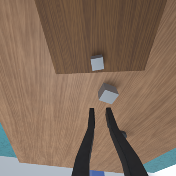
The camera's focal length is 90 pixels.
Q: What's the distance from my viewpoint to the cube at (97,62)?
A: 25.1cm
Q: For this image, determine the depth of the block at (107,93).
A: 29.7cm
Q: ok so the spot at (73,162) and the spot at (2,69), which one is further away from the camera in this shot
A: the spot at (73,162)
Q: I want to know how far the spot at (148,25) is from the camera.
A: 22.6cm
